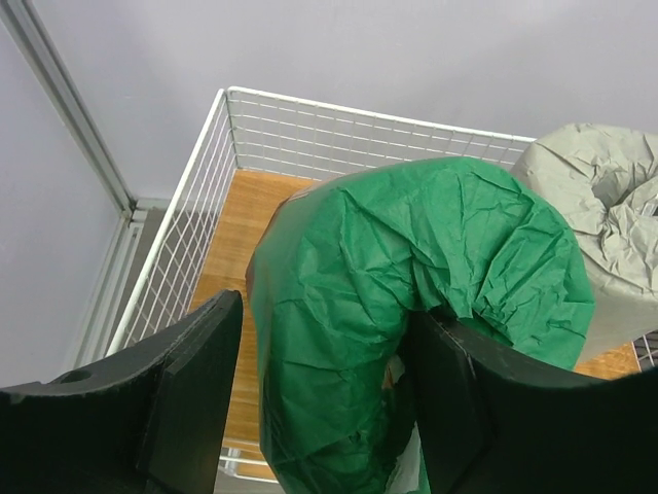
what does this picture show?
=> A black two-fingered gripper is at a green roll-shaped item in crinkled wrapping, with a pale grey one behind it in a white wire basket.
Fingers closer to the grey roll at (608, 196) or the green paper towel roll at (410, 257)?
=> green paper towel roll
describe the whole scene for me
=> A white wire basket with a brown, wood-look bottom sits against plain pale grey walls. A large green roll with crinkled wrapping is in front, between two dark gripper fingers coming up from the bottom of the view. A pale grey roll with similar crumpled wrapping is at the right side, partly cut off by the frame.
